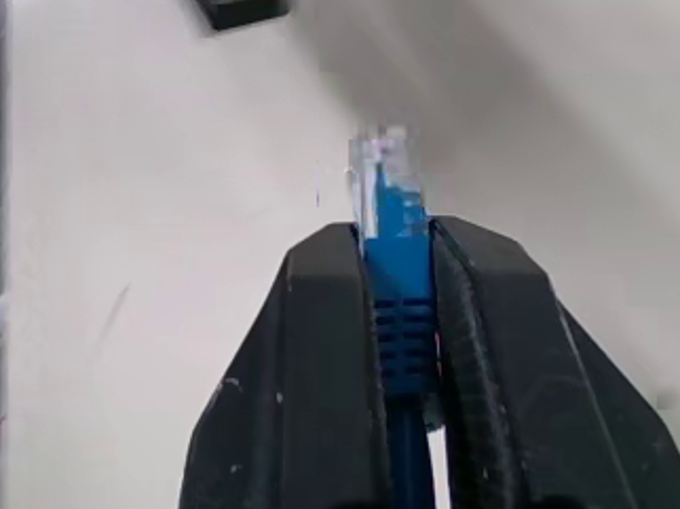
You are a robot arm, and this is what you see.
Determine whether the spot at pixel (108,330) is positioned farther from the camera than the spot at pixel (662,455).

yes

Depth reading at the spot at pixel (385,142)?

around 0.102m

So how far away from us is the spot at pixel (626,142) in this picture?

around 0.189m

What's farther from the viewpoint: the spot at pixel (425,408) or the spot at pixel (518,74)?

the spot at pixel (518,74)

